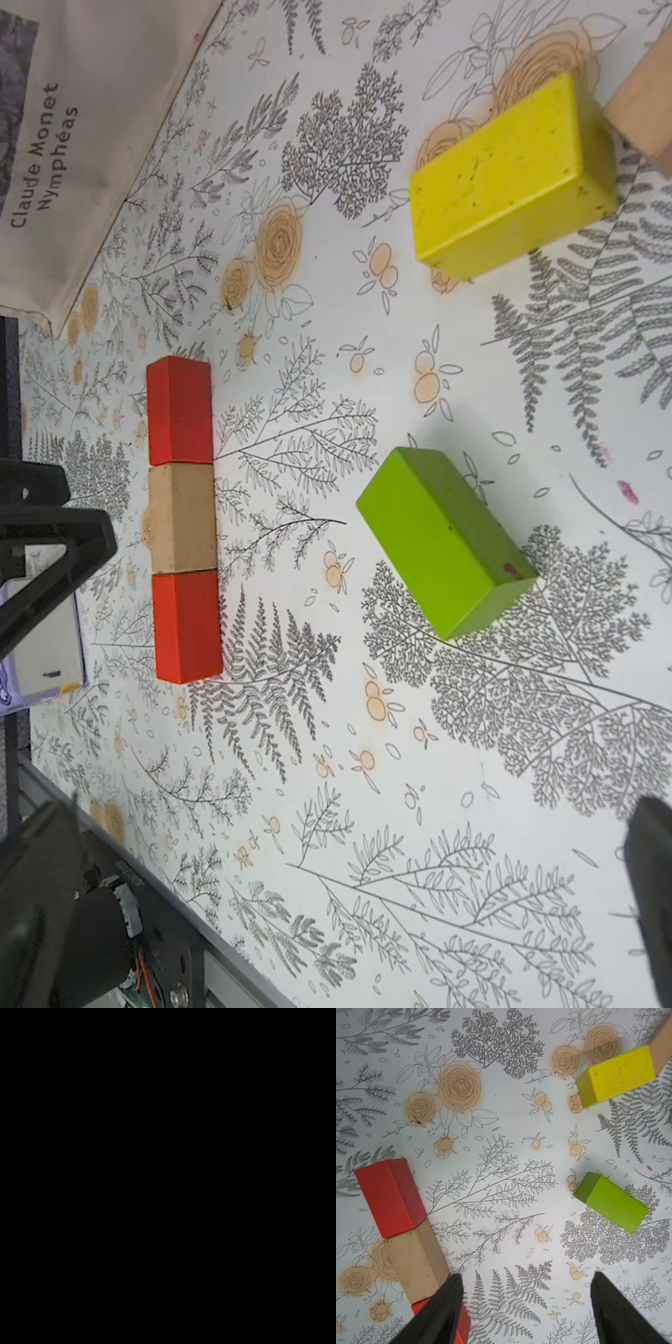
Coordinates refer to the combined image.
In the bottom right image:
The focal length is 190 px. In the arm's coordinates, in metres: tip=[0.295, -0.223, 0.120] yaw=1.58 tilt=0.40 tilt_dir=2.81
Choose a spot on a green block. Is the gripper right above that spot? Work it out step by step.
Green block: pixel (612, 1202)
Going straight down, the gripper lands at: (510, 1216)
Error right in the picture ≈ 0.094 m
Error up in the picture ≈ 0.018 m
Picture right, in the arm's axes = (cos(yaw), sin(yaw)) = (cos(1.58), sin(1.58)) = (-0.009, 1.000)
Picture up, in the arm's axes = (-sin(yaw), cos(yaw)) = (-1.000, -0.009)
Move = error right · picture right + error up · picture up = 0.094 · (-0.009, 1.000) + 0.018 · (-1.000, -0.009) = (-0.019, 0.094) m
New position = tip + move = (0.295, -0.223) + (-0.019, 0.094) = (0.276, -0.129) m
Length of the move = √((-0.019)² + 0.094²) = 0.096 m
Lined up (within 0.02 m)? 0.096 ≥ 0.02, so no
